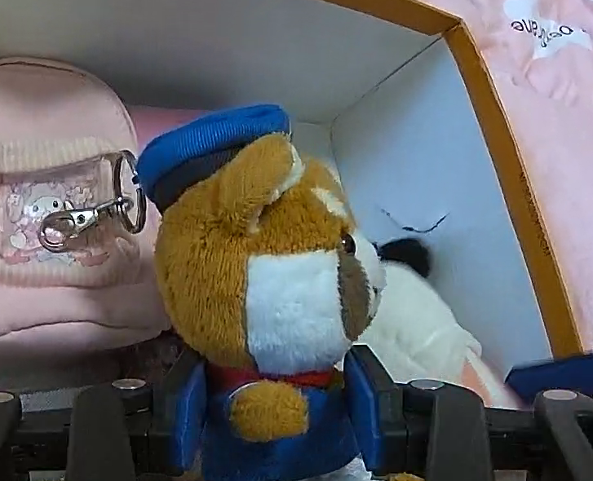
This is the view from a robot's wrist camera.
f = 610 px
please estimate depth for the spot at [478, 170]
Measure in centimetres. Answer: 28.4 centimeters
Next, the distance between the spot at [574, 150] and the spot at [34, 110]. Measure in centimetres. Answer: 31.9 centimeters
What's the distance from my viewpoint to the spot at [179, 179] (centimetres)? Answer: 15.0 centimeters
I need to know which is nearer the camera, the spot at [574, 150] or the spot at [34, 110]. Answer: the spot at [34, 110]
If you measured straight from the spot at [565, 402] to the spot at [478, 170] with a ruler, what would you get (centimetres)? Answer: 20.1 centimeters
